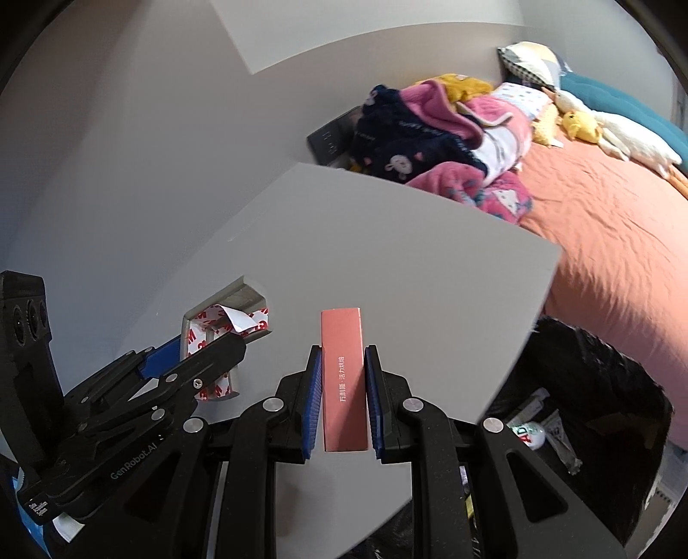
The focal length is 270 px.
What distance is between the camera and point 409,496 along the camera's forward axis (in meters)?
0.156

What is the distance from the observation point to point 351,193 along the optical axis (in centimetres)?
38.2

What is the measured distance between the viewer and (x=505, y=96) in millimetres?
806

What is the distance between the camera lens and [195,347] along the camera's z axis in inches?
5.56

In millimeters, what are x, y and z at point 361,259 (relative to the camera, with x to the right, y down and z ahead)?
(20, -35, 305)

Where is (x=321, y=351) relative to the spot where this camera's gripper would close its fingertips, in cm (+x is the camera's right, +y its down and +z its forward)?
(-1.1, -0.9, -1.4)

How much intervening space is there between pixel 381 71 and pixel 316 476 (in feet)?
2.627

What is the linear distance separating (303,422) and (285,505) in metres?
0.190

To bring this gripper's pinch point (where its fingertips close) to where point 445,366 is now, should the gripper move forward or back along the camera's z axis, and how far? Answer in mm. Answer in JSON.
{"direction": "forward", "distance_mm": 79}

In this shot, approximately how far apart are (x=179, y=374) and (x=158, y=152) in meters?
0.401

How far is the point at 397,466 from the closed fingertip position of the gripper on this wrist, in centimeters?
12.2

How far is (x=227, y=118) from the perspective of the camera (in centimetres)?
35.8

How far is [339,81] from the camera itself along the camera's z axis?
1.489 feet

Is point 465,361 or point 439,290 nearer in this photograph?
point 465,361

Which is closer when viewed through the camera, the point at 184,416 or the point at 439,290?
the point at 184,416

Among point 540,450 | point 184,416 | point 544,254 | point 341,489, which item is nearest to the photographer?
point 184,416

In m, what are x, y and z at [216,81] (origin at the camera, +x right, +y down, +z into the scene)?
(-0.218, -0.353, 0.303)

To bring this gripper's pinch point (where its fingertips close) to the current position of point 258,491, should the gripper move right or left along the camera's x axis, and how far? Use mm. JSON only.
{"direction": "left", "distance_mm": 20}

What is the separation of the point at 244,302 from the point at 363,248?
193mm

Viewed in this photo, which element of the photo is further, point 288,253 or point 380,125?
point 380,125

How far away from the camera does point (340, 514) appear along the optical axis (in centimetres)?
16.1

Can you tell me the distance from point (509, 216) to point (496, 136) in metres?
0.233

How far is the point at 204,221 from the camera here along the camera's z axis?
429 millimetres

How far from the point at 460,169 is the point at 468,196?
47 mm

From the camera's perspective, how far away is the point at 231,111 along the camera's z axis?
354 mm

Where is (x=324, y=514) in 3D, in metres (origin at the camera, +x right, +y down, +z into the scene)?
(-0.018, 0.192, 0.164)

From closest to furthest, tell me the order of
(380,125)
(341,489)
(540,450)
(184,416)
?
1. (184,416)
2. (341,489)
3. (540,450)
4. (380,125)
